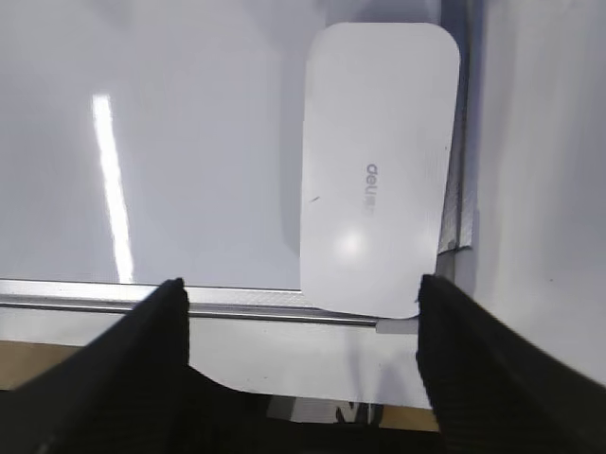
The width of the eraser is 6.3 centimetres.
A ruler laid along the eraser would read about 13.4 centimetres.
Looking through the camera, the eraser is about 20.5 centimetres away.
